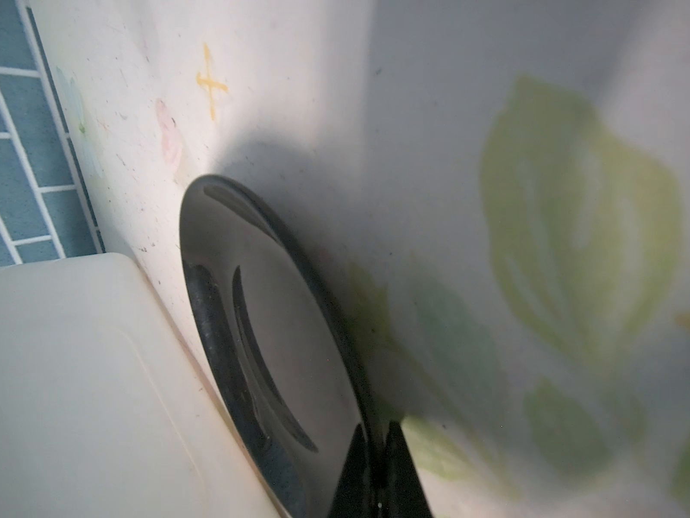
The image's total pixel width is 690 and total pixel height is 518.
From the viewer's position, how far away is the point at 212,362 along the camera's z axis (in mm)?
174

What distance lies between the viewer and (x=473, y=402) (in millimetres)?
76

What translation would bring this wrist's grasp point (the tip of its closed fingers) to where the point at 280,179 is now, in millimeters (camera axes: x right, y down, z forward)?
(-32, -81, 21)

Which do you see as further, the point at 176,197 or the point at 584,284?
the point at 176,197

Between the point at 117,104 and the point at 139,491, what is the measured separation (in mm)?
253

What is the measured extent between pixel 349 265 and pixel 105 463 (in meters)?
0.235

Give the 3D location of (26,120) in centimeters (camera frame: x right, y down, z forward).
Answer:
(-37.0, -15.2, 39.3)

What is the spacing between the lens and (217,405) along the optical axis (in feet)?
0.892

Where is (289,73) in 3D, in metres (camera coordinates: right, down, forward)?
(-0.016, -0.054, 0.095)

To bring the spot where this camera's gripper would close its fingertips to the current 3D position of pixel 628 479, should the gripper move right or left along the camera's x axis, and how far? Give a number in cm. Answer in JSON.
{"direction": "right", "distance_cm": 5.0}

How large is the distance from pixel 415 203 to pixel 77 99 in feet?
1.275

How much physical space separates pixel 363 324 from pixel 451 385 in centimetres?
3.4

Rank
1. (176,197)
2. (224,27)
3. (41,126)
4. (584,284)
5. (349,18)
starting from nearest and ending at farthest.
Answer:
1. (584,284)
2. (349,18)
3. (224,27)
4. (176,197)
5. (41,126)

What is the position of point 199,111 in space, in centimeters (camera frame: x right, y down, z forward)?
(-6.6, -6.4, 14.5)

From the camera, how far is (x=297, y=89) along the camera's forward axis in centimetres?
9.4

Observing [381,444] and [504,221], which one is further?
[381,444]

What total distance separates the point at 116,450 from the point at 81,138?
315 mm

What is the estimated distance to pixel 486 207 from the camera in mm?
61

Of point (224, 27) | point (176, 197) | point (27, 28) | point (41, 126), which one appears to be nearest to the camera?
point (224, 27)

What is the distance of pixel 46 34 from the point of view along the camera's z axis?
326 mm

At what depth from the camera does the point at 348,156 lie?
0.086 m

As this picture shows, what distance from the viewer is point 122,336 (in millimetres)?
281

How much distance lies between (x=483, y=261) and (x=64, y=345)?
0.331 metres

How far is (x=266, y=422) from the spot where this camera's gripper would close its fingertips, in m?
0.085

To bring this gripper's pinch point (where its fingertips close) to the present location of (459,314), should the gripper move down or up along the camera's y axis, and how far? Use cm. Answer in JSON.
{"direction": "up", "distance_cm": 4.1}

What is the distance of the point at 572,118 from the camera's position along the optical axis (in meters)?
0.047
